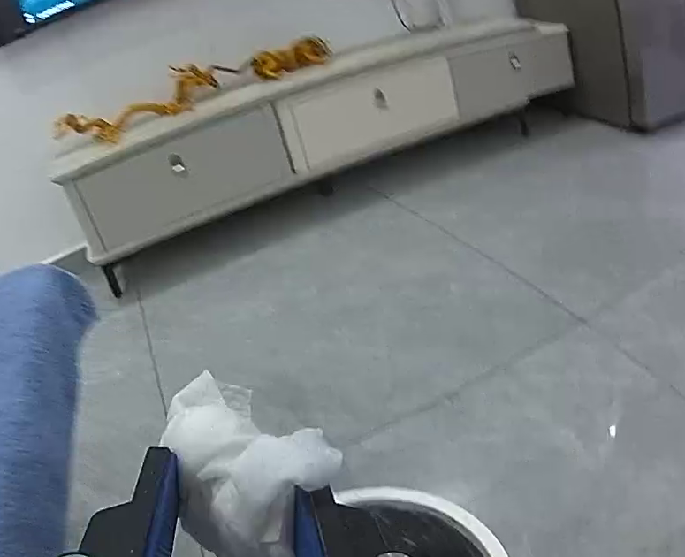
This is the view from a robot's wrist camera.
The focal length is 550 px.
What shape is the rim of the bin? Round, like a ring.
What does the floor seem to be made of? The floor seems to be made of glossy grey tiles.
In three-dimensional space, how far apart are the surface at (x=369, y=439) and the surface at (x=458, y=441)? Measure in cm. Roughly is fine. Approx. 15 centimeters.
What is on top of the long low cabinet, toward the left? Golden-yellow, twisting ornaments are on top of the cabinet.
